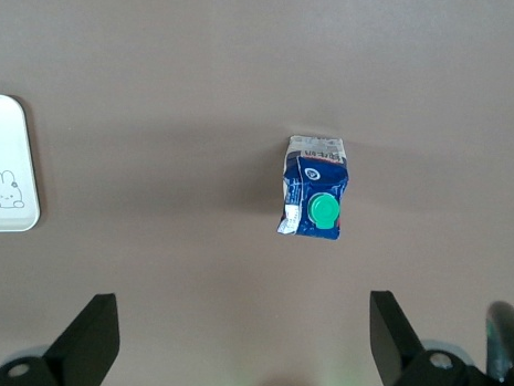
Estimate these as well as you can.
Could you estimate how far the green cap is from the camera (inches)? ~17.4 inches
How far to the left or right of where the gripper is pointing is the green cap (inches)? 2.7 inches right
